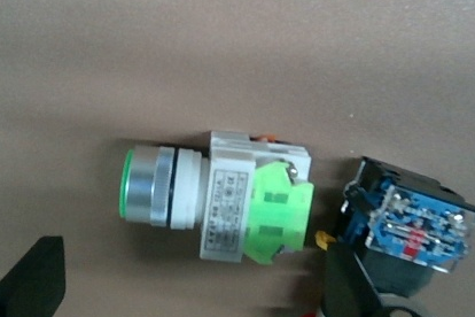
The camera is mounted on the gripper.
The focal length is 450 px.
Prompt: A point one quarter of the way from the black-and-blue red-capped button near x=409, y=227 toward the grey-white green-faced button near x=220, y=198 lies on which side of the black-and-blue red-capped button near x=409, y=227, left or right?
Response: left

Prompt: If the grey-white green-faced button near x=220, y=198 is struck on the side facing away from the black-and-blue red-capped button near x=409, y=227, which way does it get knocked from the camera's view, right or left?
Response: right

